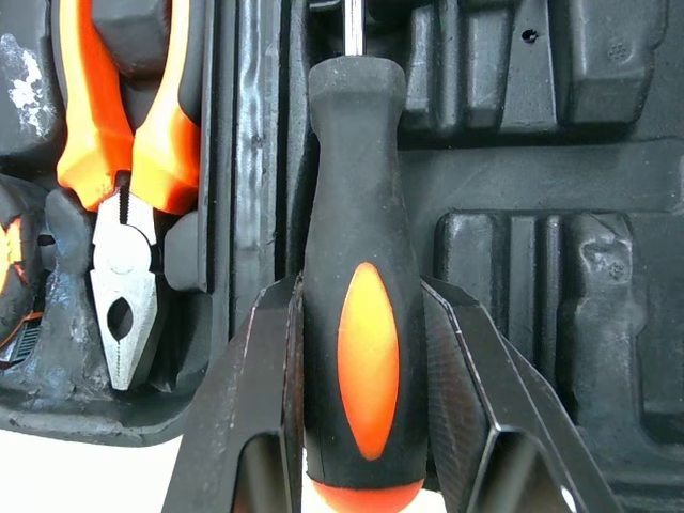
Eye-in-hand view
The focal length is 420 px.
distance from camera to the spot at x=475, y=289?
Close to 0.109 m.
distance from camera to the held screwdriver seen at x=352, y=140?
Close to 0.087 m.
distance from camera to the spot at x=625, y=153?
Close to 0.108 m.
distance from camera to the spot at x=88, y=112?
Close to 0.126 m.
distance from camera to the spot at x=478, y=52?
Close to 0.105 m.
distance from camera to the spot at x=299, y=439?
Close to 0.068 m.
